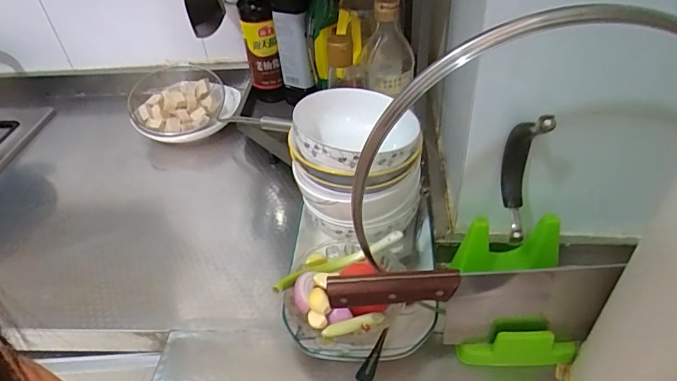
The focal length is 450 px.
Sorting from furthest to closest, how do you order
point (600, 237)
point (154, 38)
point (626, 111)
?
point (154, 38) → point (600, 237) → point (626, 111)

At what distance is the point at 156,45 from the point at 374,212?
2.230ft

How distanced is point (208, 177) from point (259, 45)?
25.5 cm

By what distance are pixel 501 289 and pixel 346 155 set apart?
0.289m

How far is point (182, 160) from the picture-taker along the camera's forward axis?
33.10 inches

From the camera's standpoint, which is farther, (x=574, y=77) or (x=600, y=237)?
(x=600, y=237)

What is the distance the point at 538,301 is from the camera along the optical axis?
55.5 centimetres

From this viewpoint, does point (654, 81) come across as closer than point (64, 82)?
Yes

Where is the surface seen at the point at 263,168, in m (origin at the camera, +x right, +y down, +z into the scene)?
(-0.132, -0.039, 0.784)

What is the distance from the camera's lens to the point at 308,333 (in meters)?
0.479

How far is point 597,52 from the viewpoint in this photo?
16.17 inches

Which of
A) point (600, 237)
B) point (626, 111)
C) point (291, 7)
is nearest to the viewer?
point (626, 111)

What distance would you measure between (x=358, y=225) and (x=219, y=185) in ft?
1.305

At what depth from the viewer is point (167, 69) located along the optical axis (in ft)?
3.103

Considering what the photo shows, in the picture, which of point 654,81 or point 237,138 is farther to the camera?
point 237,138

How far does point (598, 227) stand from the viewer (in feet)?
1.695

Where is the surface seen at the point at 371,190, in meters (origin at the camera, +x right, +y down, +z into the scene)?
(0.035, 0.000, 0.481)

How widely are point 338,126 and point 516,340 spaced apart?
309 mm

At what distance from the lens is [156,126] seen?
81.6 centimetres

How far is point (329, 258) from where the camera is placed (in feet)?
1.737

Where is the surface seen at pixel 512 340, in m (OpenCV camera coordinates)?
(0.171, 0.147, 0.442)

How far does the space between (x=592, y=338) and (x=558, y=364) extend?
0.059 m

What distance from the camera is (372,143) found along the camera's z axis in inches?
14.09
